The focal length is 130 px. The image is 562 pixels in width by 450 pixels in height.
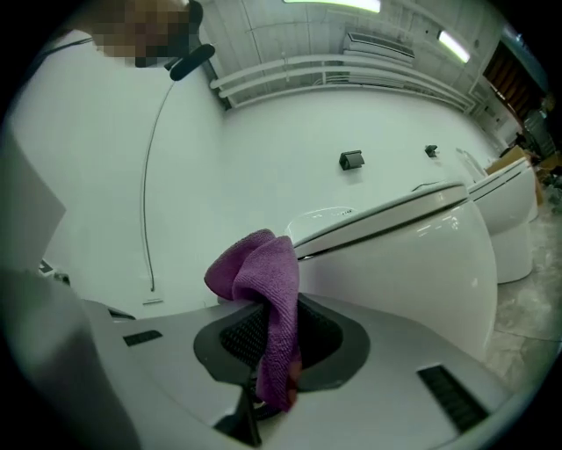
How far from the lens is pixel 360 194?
0.910m

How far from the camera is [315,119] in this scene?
119.7 cm

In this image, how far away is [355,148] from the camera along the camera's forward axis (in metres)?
1.024

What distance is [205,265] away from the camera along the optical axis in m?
0.703

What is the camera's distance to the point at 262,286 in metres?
0.088

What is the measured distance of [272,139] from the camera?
3.926ft

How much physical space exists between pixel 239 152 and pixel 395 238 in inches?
57.95

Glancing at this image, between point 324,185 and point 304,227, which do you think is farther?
point 324,185

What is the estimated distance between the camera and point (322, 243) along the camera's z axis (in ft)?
0.424

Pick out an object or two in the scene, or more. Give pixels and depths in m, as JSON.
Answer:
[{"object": "cloth", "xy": [282, 294], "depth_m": 0.086}]

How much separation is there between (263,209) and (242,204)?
19.2 cm

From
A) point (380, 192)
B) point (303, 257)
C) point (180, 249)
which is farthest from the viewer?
point (380, 192)

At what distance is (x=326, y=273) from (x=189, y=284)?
696 millimetres

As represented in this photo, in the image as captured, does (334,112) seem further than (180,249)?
Yes

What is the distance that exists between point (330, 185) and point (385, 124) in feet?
3.862

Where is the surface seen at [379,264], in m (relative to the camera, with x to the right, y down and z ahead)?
(0.076, 0.030, 0.089)

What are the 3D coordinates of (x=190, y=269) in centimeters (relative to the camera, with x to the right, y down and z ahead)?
(-47.4, 21.9, 58.3)

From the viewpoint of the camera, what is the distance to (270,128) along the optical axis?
4.106ft
